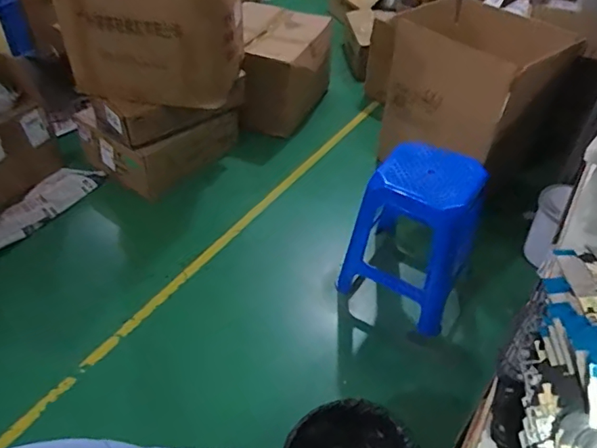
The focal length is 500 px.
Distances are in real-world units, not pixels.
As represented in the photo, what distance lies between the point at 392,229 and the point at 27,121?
1.384 meters

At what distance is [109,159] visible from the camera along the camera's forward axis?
1.912 meters

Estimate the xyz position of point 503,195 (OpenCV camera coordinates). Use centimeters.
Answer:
(87.8, -12.0, 213.1)

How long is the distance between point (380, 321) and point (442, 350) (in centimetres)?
19.6

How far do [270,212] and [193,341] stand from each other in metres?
0.574

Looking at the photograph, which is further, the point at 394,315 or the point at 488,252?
the point at 488,252

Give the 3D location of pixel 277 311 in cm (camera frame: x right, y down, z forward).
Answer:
(-6.5, 27.5, 155.8)

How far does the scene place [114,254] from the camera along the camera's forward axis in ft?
5.768

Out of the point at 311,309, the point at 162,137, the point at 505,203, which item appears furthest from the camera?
the point at 505,203

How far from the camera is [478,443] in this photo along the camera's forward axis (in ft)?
1.437

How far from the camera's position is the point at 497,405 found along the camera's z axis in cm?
45.5

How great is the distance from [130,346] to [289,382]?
47.8cm

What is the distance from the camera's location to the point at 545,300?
46.5 centimetres

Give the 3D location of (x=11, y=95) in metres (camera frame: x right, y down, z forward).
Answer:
(-0.989, -0.445, 1.716)

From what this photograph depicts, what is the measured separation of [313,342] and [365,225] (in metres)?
0.381

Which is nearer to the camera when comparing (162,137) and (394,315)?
(394,315)

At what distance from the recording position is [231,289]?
1616mm

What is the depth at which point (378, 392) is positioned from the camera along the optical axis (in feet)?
4.593

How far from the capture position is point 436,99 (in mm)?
1719

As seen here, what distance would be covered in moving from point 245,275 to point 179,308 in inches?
9.47

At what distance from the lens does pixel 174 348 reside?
1.470 m

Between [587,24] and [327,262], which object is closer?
[327,262]

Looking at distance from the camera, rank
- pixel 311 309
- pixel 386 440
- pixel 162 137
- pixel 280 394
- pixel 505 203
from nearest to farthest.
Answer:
1. pixel 386 440
2. pixel 280 394
3. pixel 311 309
4. pixel 162 137
5. pixel 505 203
